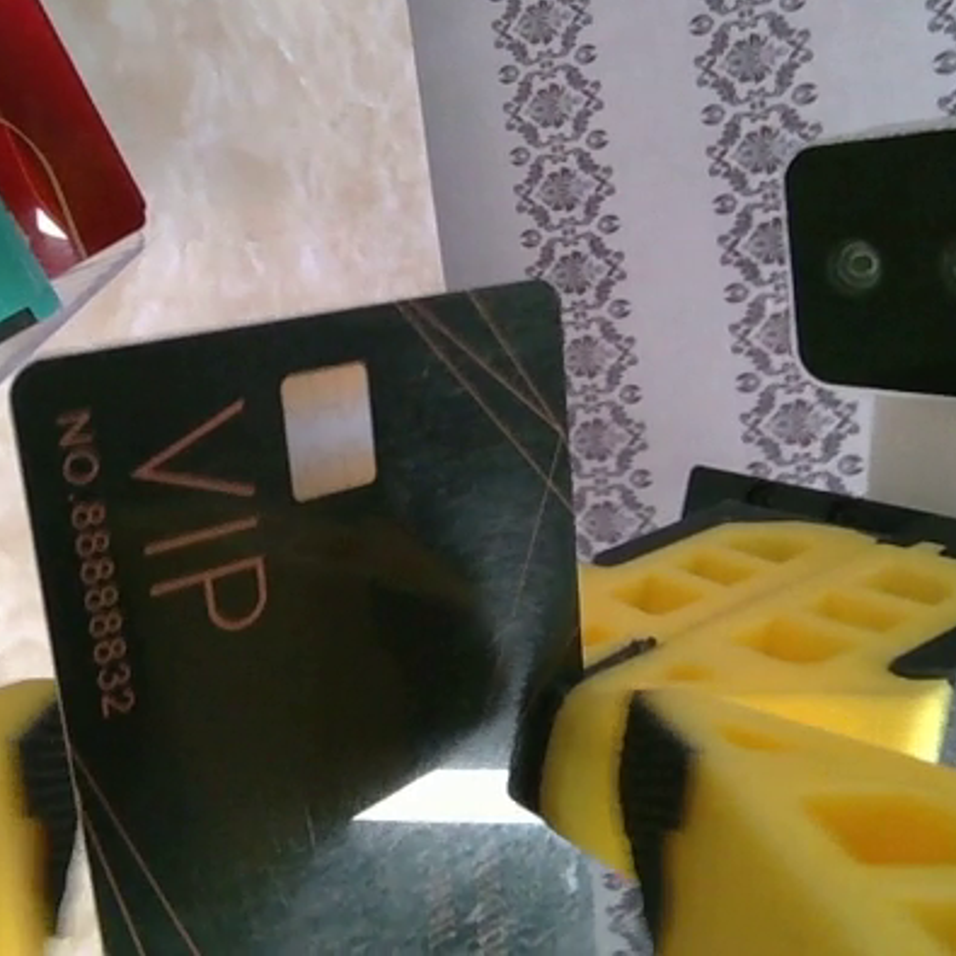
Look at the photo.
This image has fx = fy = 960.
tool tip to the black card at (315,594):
1.7 centimeters
